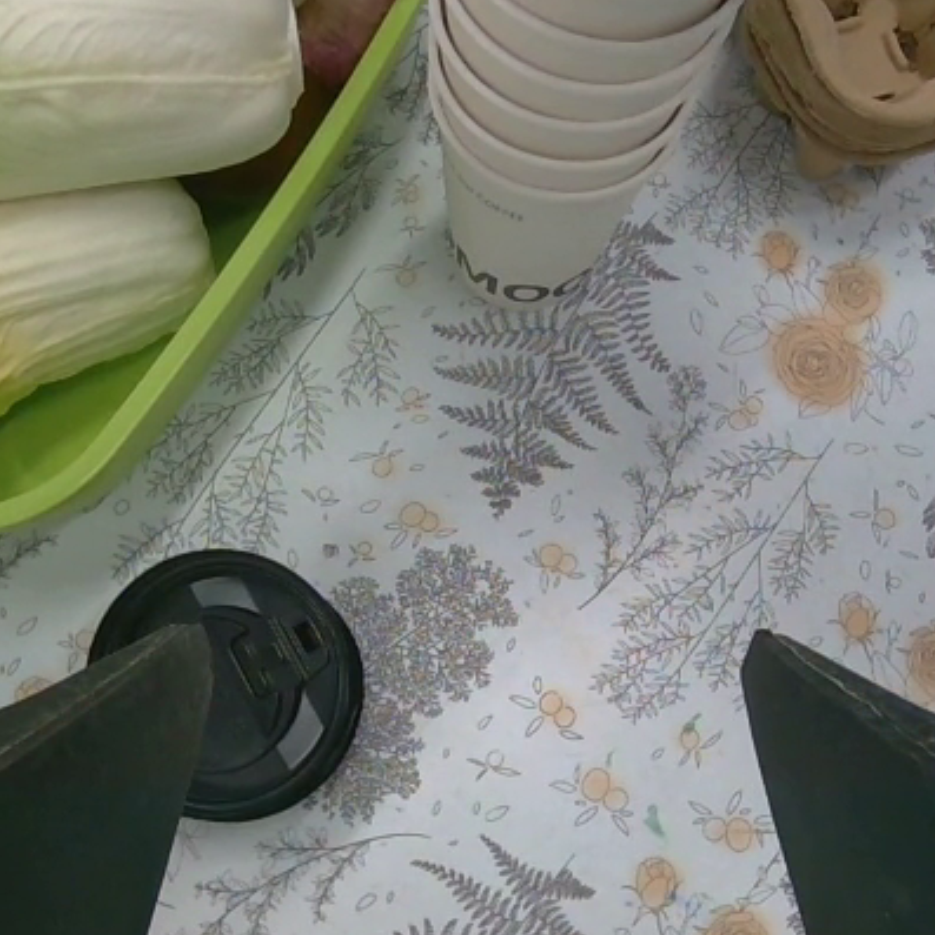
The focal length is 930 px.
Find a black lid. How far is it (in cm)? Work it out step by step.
Pixel: (286, 695)
Edges: (168, 561), (310, 792)
Size in pixels = √((310 − 168)² + (792 − 561)²) = 271 px
Physical size ≈ 9.6 cm
Distance from the camera = focal length × physical size / size in pixels = 930 × 9.6 / 271 = 32.9 cm
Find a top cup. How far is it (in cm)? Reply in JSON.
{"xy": [622, 12], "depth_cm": 22.8}
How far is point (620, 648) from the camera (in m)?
0.383
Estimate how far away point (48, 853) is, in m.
0.096
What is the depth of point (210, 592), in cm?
33.8
